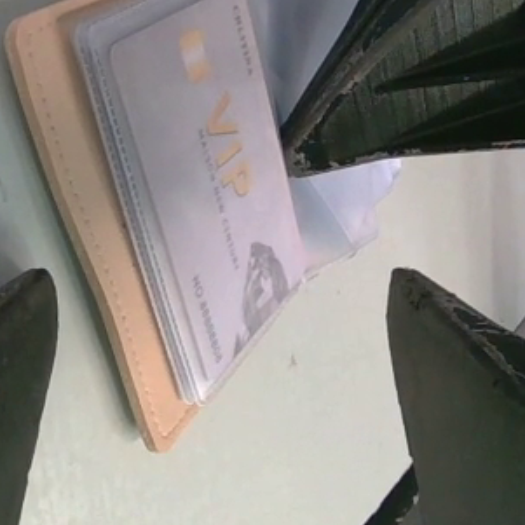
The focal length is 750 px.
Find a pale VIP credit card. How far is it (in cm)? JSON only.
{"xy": [187, 72], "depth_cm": 17.6}
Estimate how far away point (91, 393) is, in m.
0.167
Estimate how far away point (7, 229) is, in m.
0.146
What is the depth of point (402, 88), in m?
0.196
